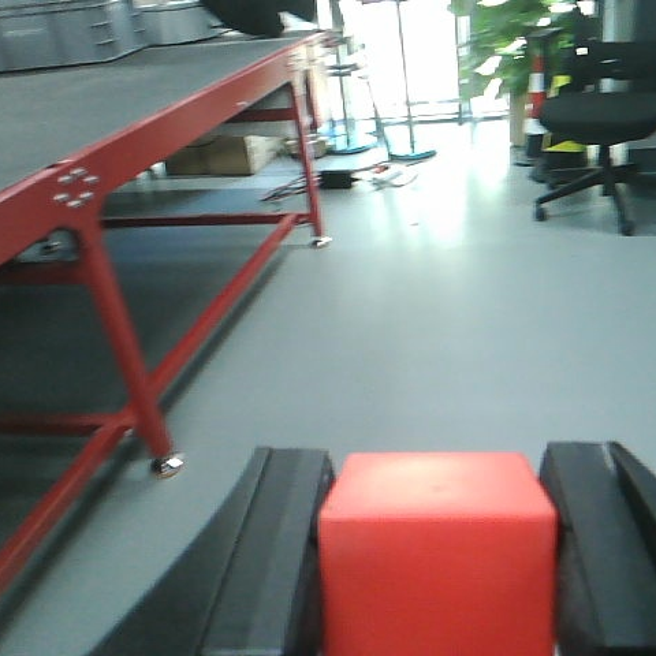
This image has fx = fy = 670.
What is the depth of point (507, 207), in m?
2.976
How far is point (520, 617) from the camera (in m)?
0.094
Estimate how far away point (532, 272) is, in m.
2.406
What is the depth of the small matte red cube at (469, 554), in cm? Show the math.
Real size ≈ 3.2 cm
Edge pixels: (319, 554), (556, 554)
Size in pixels = 556 - 319 = 237 px
Distance from the camera = focal length * real size / size in pixels = 670 * 3.2 / 237 = 9.0 cm
